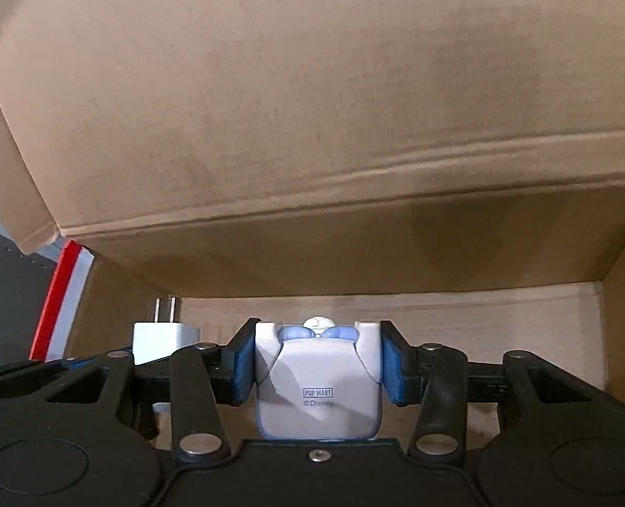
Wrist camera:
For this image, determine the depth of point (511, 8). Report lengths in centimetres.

The camera is 8.5 cm from point (511, 8).

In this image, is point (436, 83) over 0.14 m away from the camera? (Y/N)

N

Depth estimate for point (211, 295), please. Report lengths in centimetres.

Point (211, 295) sits about 29.2 cm away.

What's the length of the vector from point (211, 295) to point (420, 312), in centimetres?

15.2 cm or so.

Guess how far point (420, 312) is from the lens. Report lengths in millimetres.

Roughly 228 mm from the viewpoint.

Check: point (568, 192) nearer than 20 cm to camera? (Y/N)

Y

